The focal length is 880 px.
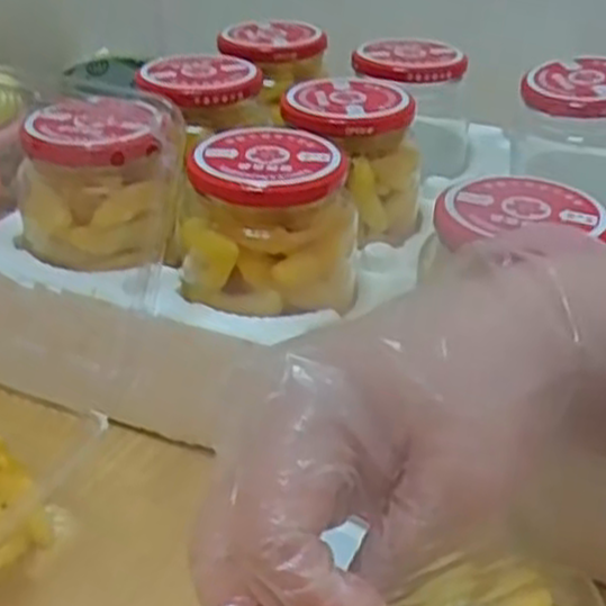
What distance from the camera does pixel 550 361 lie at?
237 millimetres

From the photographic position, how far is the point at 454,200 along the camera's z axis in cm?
35.9

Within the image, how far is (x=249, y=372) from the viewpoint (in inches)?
14.91

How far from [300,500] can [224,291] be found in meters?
0.202

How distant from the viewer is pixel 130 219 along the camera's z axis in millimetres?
421

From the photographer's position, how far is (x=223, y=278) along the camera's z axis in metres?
0.398

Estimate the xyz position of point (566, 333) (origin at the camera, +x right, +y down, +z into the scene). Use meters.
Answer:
(0.073, 0.008, 0.242)

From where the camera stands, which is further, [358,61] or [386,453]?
[358,61]

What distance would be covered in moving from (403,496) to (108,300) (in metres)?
0.219

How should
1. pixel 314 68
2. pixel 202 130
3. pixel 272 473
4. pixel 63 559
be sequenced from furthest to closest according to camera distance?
pixel 314 68, pixel 202 130, pixel 63 559, pixel 272 473

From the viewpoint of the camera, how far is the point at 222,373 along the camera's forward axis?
0.382 metres

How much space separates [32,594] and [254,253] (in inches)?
6.70

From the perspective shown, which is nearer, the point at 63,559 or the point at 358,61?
the point at 63,559

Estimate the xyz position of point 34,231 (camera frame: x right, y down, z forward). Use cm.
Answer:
(-13.4, -3.6, 44.3)

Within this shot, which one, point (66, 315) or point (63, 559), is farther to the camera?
point (66, 315)

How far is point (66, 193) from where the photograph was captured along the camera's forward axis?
0.427 m

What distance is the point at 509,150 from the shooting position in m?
0.582

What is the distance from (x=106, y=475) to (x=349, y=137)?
0.205 m

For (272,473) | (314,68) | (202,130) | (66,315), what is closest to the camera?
(272,473)

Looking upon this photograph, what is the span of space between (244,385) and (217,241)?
66mm

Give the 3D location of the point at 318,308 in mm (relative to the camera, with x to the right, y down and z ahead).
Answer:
(7, 3, 402)

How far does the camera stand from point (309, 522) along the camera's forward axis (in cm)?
21.0

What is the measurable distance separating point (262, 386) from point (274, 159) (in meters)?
0.102
